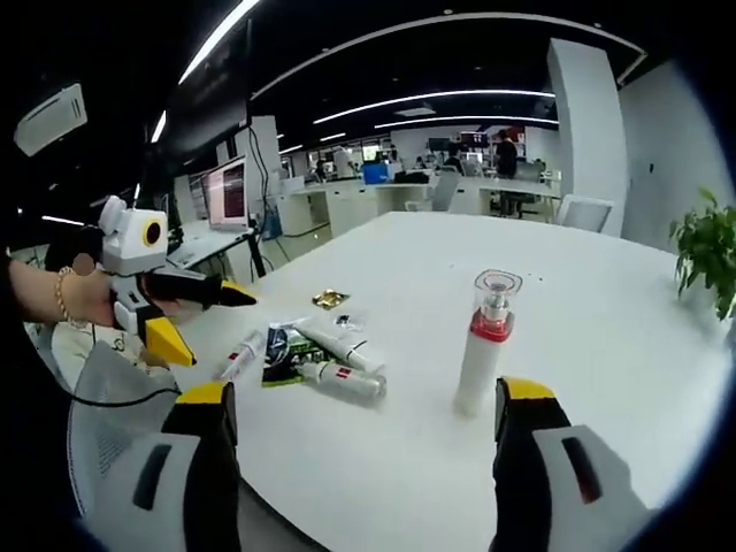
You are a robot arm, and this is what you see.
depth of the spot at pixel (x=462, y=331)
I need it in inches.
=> I'd say 14.6 inches.
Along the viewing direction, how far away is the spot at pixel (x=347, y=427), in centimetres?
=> 24.7 centimetres, roughly.
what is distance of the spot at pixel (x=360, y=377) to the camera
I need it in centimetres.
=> Looks like 28.2 centimetres.
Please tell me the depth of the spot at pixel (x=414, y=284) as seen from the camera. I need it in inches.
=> Somewhere near 21.0 inches.
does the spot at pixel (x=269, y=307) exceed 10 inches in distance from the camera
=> Yes
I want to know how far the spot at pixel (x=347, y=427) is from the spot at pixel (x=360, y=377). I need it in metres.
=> Approximately 0.065 metres.
